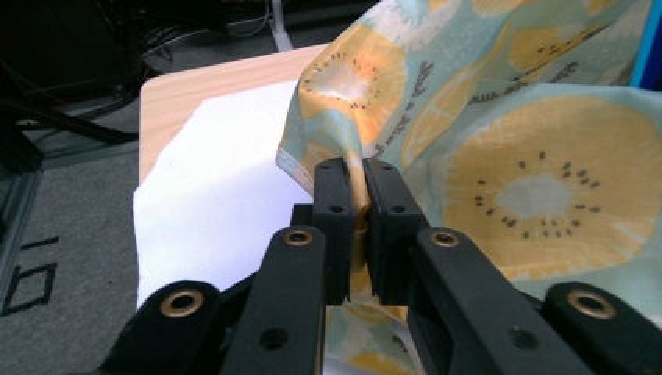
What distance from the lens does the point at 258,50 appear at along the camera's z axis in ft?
5.267

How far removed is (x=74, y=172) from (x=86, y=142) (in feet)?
0.448

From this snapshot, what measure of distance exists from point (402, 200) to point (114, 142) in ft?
4.482

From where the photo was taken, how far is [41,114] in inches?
41.23

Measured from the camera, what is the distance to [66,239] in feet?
3.229

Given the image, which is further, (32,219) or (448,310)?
(32,219)

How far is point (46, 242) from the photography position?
0.980 meters

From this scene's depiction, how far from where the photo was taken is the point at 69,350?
31.67 inches

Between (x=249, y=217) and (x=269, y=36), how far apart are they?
5.353 feet

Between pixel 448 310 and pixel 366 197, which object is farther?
pixel 366 197

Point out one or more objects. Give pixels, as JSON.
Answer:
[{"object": "bag", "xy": [539, 180]}]

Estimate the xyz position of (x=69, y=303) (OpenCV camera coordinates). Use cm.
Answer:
(-67.8, 30.1, 87.2)

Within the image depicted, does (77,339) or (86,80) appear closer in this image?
(77,339)

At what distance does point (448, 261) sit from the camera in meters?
0.067

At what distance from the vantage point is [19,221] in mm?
1009

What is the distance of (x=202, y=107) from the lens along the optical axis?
350mm

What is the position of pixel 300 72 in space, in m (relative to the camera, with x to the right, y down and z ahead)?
(-0.037, -0.140, 0.410)

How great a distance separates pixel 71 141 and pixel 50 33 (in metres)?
0.360
